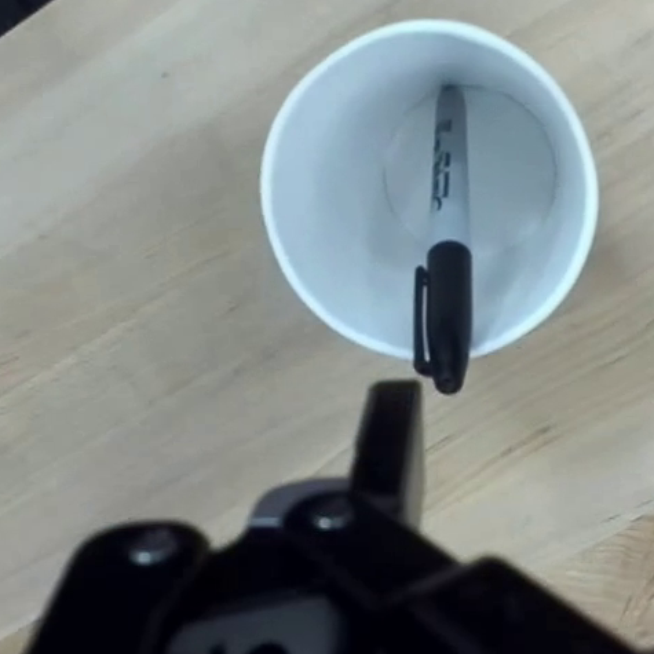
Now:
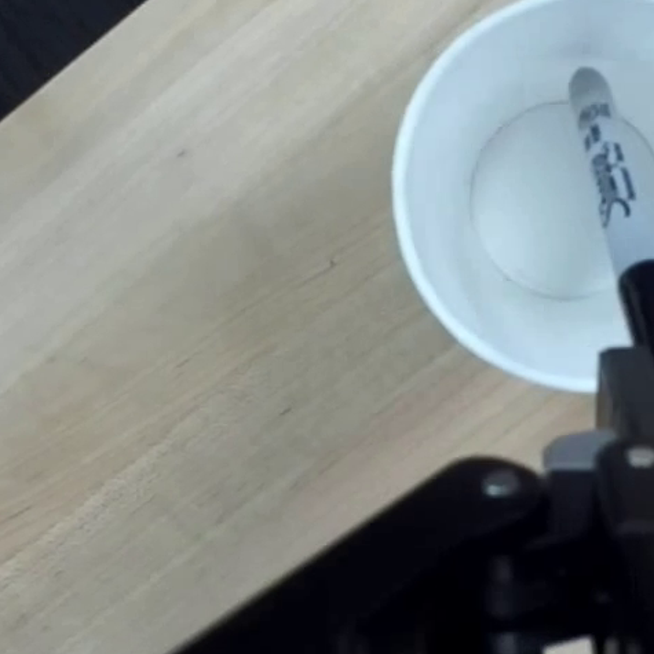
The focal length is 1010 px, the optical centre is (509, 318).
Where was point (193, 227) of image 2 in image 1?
[170, 140]
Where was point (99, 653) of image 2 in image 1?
[64, 485]
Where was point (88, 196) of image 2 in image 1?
[84, 101]
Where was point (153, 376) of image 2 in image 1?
[126, 263]
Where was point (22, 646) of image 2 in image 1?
[2, 470]
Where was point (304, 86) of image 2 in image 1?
[276, 27]
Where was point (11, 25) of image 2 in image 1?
out of view
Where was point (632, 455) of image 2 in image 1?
on the gripper
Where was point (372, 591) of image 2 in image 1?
on the gripper
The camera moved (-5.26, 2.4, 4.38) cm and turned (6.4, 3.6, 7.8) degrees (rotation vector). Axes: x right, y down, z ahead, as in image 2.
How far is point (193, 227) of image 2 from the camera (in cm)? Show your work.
Same point in image 1: (170, 140)
Lens distortion: small
With the camera's turn undone = (170, 140) rotated by (-6.4, -3.6, -7.8) degrees = (88, 304)
Shift in x = 88 - 193 = -105 px
Pixels from centre = 88 - 509 = -421 px
Depth = (focal length × move right - pixels from centre × move ahead) / shift = (1010 × (-5.26) - (-421) × 4.38) / (-105) = (-5312.6 - (-1843.98)) / (-105) = -3468.62 / (-105) = 33.0 cm
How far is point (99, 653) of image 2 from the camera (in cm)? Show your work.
Same point in image 1: (64, 485)
Lens distortion: small
With the camera's turn undone = (64, 485) rotated by (-6.4, -3.6, -7.8) degrees = (8, 678)
Shift in x = 8 - 99 = -91 px
Pixels from centre = 8 - 509 = -501 px
Depth = (focal length × move right - pixels from centre × move ahead) / shift = (1010 × (-5.26) - (-501) × 4.38) / (-91) = (-5312.6 - (-2194.38)) / (-91) = -3118.22 / (-91) = 34.3 cm
